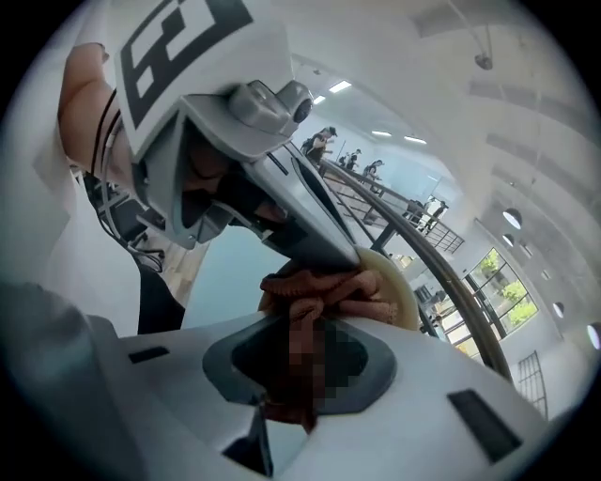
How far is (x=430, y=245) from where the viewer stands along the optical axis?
1.775 ft

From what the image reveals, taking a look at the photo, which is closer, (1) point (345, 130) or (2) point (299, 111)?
(2) point (299, 111)

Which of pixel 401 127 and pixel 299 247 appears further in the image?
pixel 401 127

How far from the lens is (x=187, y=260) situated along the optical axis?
3.804 ft

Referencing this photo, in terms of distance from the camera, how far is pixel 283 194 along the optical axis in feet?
0.247

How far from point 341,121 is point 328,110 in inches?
26.20

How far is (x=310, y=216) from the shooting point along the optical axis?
0.086 meters

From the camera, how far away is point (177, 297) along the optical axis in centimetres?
91.2

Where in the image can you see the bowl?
(401,293)

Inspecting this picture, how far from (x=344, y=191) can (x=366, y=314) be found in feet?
8.527

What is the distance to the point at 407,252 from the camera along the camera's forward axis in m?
3.447

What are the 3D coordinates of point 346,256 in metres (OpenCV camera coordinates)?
(0.035, 0.013, 0.108)

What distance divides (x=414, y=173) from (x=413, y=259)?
3592 mm

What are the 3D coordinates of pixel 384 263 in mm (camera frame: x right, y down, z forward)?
(63, 18, 99)

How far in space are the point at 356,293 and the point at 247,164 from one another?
11.6cm

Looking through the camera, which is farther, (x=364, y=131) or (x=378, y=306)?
(x=364, y=131)

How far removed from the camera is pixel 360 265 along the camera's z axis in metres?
0.118

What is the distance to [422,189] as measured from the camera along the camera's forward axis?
13.355ft

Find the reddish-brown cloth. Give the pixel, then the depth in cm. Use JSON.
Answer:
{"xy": [319, 286], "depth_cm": 10.9}
